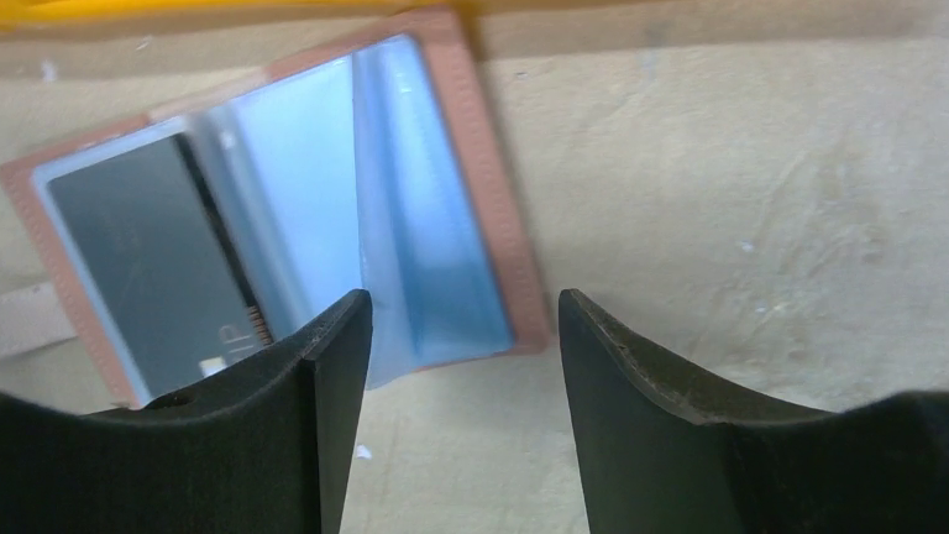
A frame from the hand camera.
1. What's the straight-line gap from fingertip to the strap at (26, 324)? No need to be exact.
0.17 m
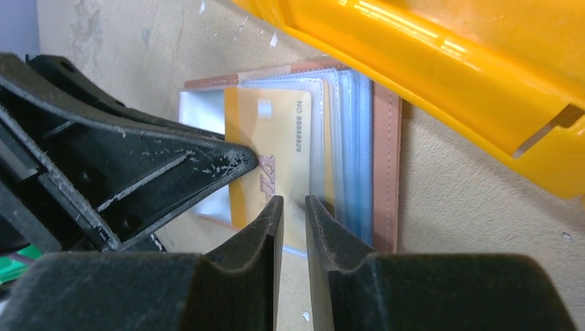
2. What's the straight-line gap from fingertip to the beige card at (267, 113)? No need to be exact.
0.05 m
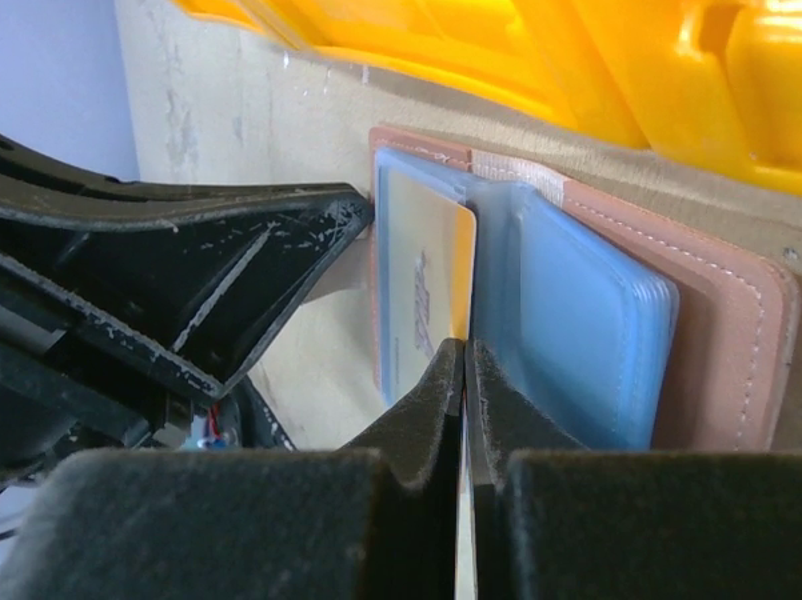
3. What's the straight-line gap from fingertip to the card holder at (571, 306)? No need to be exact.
0.04 m
